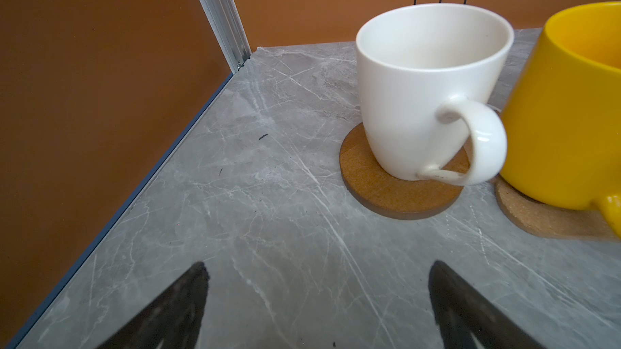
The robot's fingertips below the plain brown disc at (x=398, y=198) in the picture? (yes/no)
yes
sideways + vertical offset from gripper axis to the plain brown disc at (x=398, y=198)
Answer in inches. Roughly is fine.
right: 3 in, down: 1 in
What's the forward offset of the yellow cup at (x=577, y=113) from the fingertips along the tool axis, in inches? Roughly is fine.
2 in
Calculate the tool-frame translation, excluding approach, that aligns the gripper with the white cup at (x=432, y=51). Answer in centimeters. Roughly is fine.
right: 9 cm, up: 7 cm
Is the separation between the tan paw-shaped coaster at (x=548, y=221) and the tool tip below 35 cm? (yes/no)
yes
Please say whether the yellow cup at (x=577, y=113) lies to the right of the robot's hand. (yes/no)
yes
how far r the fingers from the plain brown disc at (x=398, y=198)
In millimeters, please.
107 mm
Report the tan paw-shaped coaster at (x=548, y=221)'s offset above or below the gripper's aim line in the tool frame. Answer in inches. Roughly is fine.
down: 1 in
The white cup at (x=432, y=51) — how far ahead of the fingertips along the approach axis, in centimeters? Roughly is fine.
12 cm
